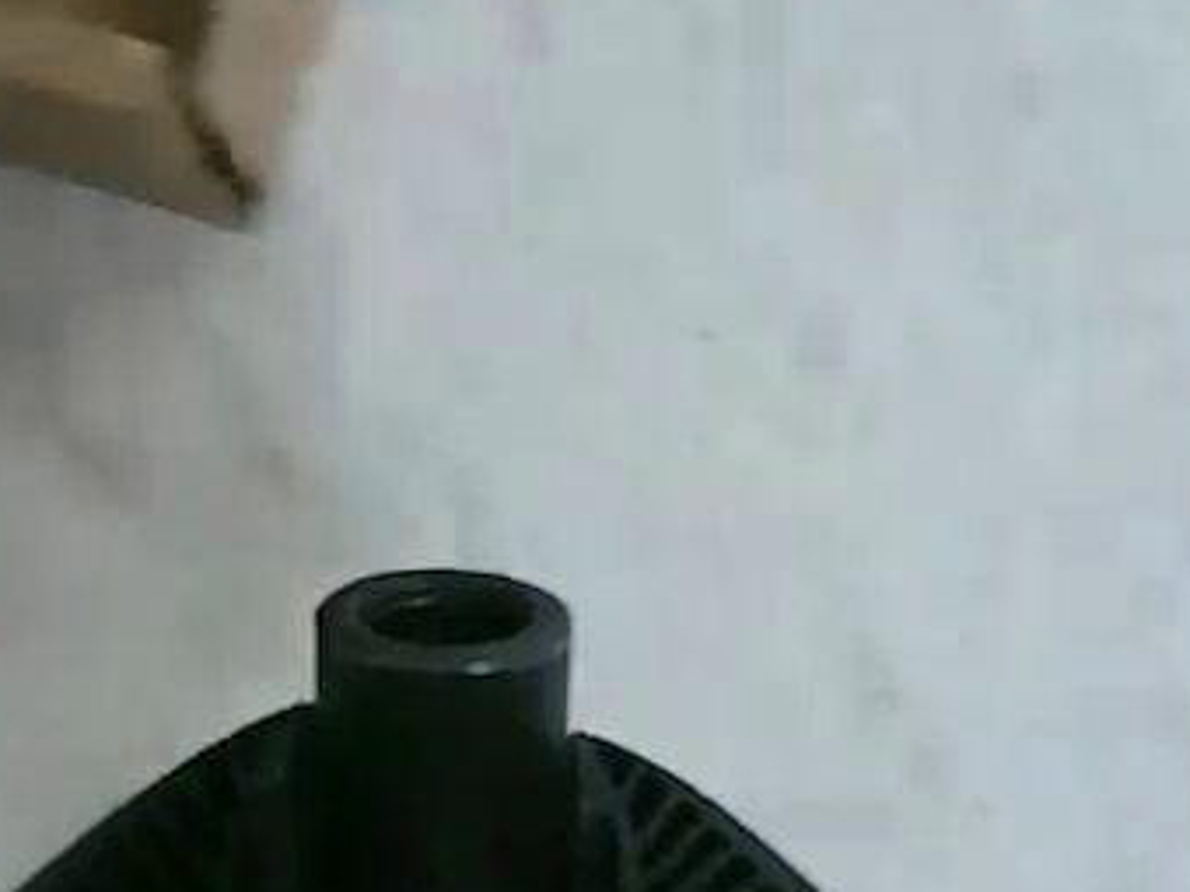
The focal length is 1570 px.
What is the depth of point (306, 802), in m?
0.118
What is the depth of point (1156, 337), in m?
0.167
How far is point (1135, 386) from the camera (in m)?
0.167
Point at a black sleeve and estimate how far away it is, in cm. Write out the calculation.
Position in the image: (439, 886)
Edge pixels: (309, 832), (575, 832)
Size in pixels = 575 − 309 = 266 px
Actual size ≈ 2.0 cm
Depth = focal length × actual size ÷ size in pixels = 1570 × 2.0 ÷ 266 = 11.8 cm
